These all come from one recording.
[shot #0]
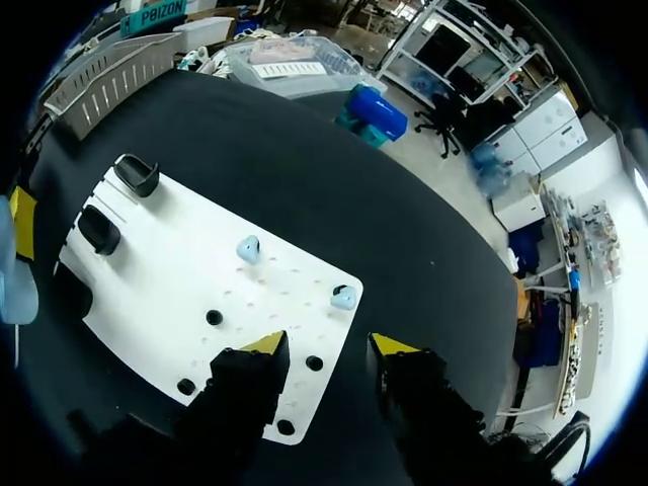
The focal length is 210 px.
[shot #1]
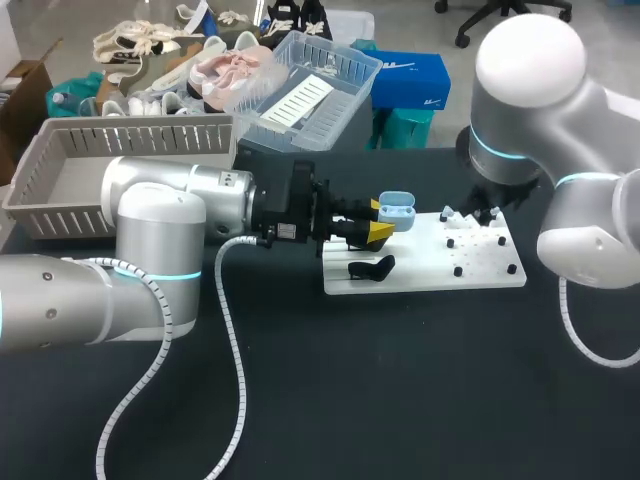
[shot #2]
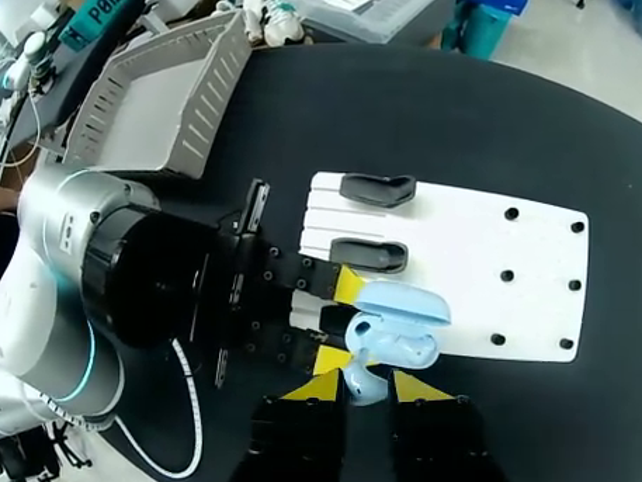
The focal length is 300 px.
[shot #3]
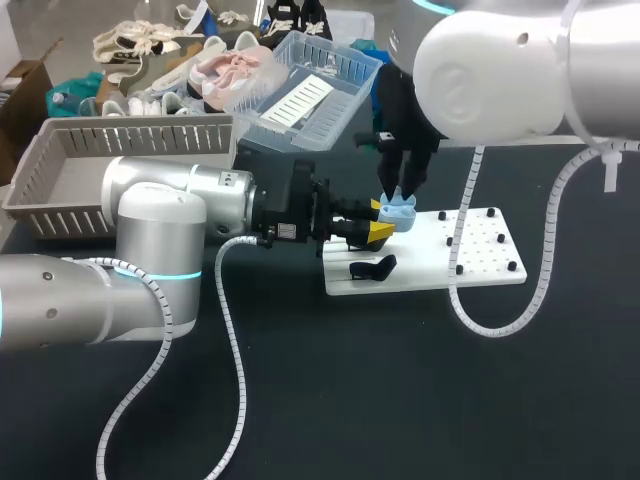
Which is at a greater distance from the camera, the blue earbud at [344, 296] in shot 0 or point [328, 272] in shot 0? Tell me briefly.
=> Point [328, 272] in shot 0 is more distant.
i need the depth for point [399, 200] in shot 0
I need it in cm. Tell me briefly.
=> 24.7 cm from the camera.
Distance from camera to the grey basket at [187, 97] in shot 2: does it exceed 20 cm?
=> Yes.
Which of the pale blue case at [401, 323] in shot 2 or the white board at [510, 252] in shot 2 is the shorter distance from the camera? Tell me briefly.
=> The closer one is the pale blue case.
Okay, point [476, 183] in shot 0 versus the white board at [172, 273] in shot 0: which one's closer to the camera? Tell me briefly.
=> That would be the white board at [172, 273] in shot 0.
